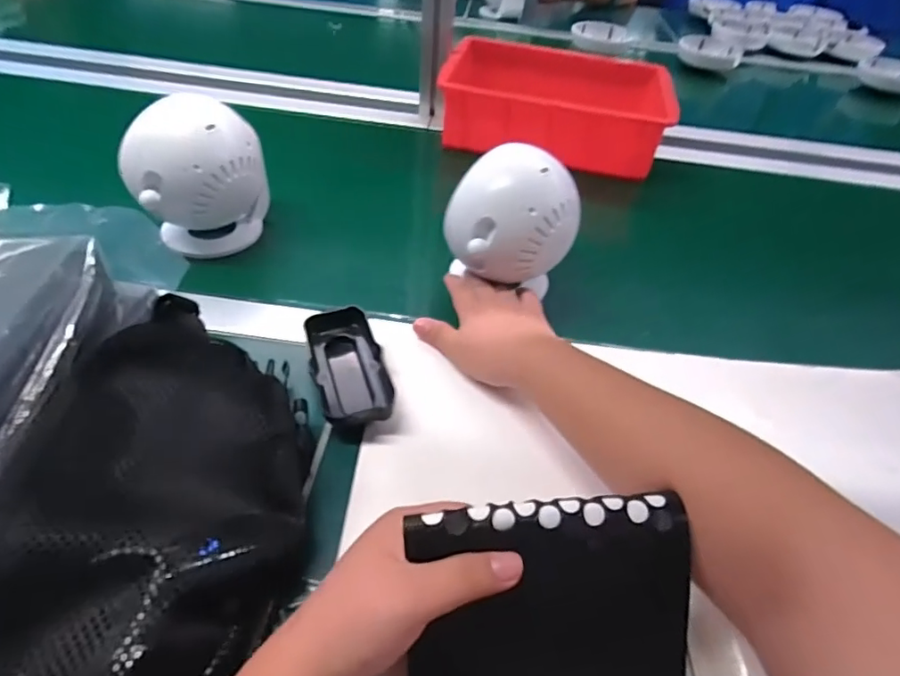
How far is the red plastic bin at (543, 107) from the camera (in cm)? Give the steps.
Edge pixels: (436, 83), (677, 123)
Real size ~ 33.3 cm
Size in pixels = sqrt((677 - 436)**2 + (123 - 83)**2) = 244 px
Focal length ~ 540 px
Distance = focal length * real size / size in pixels = 540 * 33.3 / 244 = 73.7 cm
